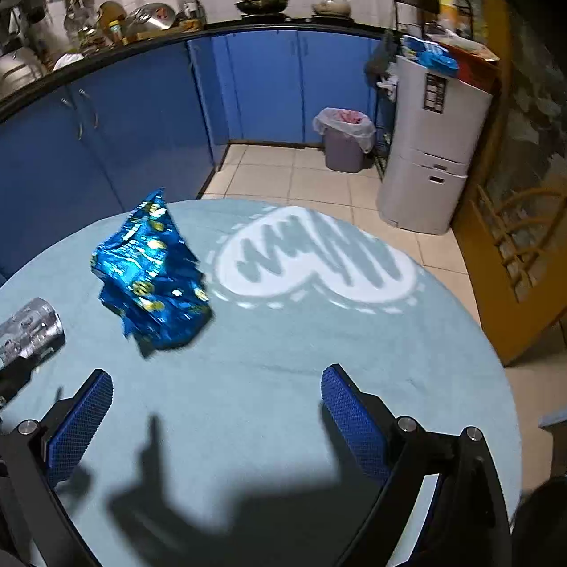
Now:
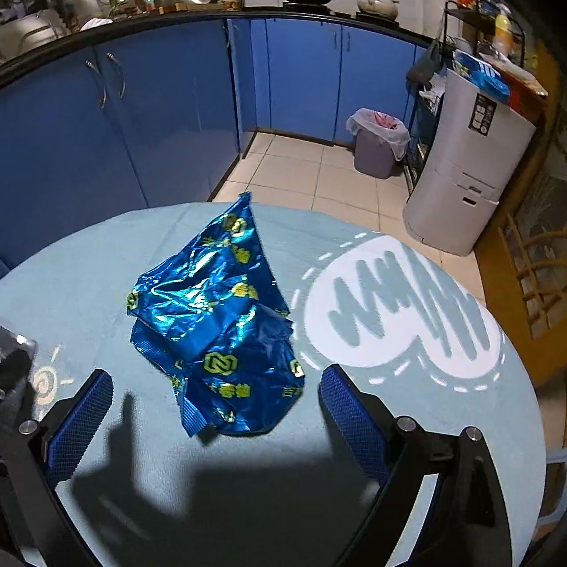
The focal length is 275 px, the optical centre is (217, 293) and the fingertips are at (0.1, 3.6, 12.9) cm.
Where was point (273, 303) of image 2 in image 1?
[182, 254]
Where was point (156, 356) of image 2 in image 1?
[112, 301]
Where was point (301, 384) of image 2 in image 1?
[205, 305]
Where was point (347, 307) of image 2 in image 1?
[251, 257]
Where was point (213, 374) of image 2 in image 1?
[139, 296]
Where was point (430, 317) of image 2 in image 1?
[329, 258]
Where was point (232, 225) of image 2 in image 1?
[149, 208]
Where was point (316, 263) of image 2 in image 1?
[230, 232]
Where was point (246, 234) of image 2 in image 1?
[160, 213]
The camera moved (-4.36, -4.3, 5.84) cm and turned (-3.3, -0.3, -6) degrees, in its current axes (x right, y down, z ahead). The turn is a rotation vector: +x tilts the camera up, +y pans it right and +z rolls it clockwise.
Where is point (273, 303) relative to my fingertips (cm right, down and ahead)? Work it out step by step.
Same point in image 1: (182, 254)
Lens distortion: small
Corrected for the turn = (182, 254) rotated by (3.3, 0.3, 6) degrees = (188, 234)
Disparity in x = 188 - 273 = -85 px
Pixels from centre = 188 - 217 = -29 px
Depth = (focal length * move right - pixels from centre * move ahead) / disparity = (275 * (-4.36) - (-29) * 5.84) / (-85) = (-1199 - (-169.36)) / (-85) = -1029.64 / (-85) = 12.1 cm
Right of the camera = (x - centre x) * depth / focal length = (273 - 217) * 12.1 / 275 = 2.5 cm
Down from the camera = (y - centre y) * depth / focal length = (303 - 293) * 12.1 / 275 = 0.4 cm
Offset = (right, down, depth) - fingertips = (2.5, 0.4, 12.1) - (0.1, 3.6, 12.9) = (2.4, -3.2, -0.8) cm
If I closed now, would that point be between the fingertips? no
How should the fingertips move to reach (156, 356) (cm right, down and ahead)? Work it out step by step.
Same point in image 1: (112, 301)
Lens distortion: small
Corrected for the turn = (112, 301) rotated by (3.3, 0.3, 6) degrees = (114, 274)
Disparity in y = 274 - 356 = -82 px
Pixels from centre = 274 - 293 = -19 px
Depth = (focal length * move down - pixels from centre * move ahead) / disparity = (275 * (-4.3) - (-19) * 5.84) / (-82) = (-1182.5 - (-110.96)) / (-82) = -1071.54 / (-82) = 13.1 cm
Right of the camera ~ -3.0 cm
Down from the camera ~ 3.1 cm
Offset = (right, down, depth) - fingertips = (-3.0, 3.1, 13.1) - (0.1, 3.6, 12.9) = (-3.1, -0.5, 0.2) cm
If I closed now, would that point be between the fingertips? maybe
